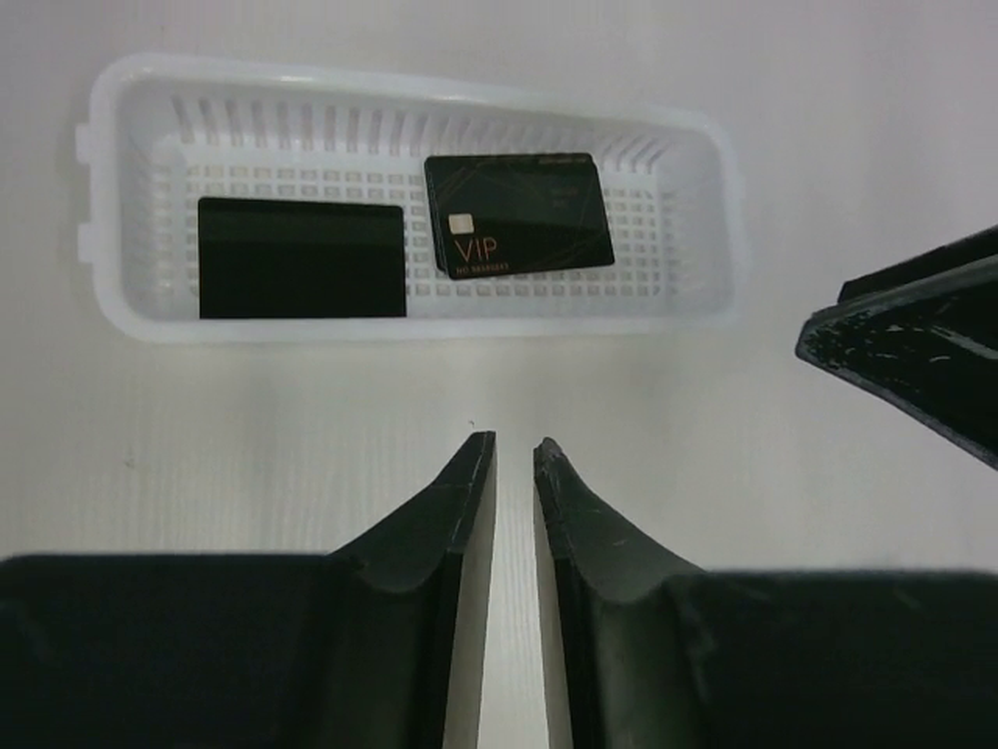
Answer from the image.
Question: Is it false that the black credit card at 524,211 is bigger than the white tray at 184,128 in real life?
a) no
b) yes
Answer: b

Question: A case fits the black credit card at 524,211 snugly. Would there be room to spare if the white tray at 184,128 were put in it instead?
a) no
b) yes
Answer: a

